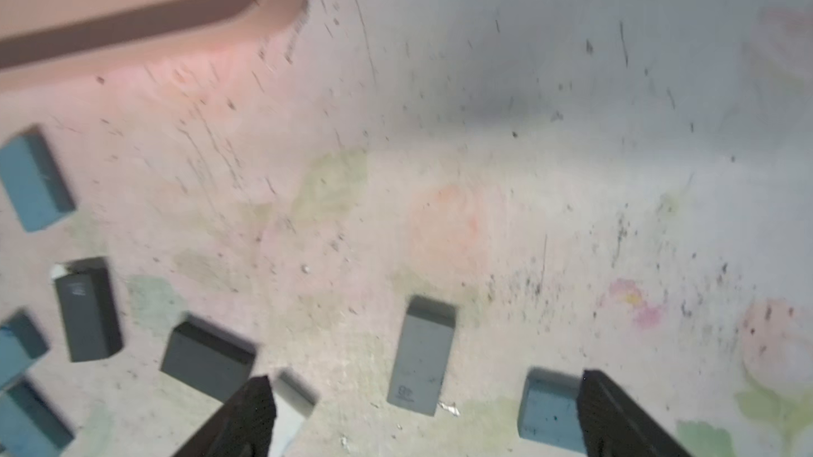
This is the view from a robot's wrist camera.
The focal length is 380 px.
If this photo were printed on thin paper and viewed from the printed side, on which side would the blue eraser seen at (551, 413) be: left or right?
Right
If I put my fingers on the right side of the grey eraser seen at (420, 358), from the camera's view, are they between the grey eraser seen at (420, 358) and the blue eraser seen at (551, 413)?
Yes
